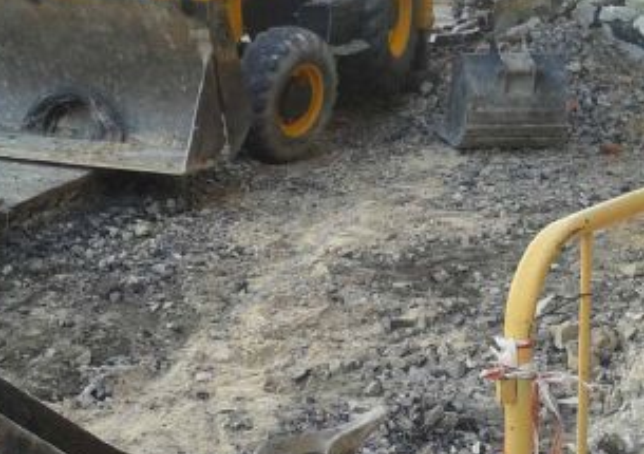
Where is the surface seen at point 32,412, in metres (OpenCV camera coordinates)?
(-0.69, 0.44, 3.00)

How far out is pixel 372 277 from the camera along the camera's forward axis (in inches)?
256

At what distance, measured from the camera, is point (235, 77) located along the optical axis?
7.74 m

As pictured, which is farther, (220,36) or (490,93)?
(490,93)

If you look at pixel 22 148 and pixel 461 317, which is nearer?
pixel 461 317

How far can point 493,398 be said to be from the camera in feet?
16.0

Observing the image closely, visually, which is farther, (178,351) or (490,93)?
(490,93)

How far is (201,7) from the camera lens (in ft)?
24.6

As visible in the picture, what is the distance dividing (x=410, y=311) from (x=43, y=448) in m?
3.59

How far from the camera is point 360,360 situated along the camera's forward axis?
543 cm

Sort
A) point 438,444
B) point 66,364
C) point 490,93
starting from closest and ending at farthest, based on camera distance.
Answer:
point 438,444
point 66,364
point 490,93

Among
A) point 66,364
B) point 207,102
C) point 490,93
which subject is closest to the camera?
point 66,364

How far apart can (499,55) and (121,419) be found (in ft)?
17.8

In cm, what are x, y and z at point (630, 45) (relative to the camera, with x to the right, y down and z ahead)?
(311, -183, 1242)

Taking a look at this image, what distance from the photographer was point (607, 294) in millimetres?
6109

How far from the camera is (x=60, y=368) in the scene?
5.46 m

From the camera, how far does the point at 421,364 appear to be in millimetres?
5302

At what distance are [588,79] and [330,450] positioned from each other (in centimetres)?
850

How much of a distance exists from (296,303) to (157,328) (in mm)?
698

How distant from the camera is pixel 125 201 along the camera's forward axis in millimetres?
7892

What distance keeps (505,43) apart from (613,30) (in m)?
1.30

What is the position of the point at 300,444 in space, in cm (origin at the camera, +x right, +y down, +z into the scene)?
(-5, 57, 326)

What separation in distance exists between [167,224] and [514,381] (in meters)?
5.40
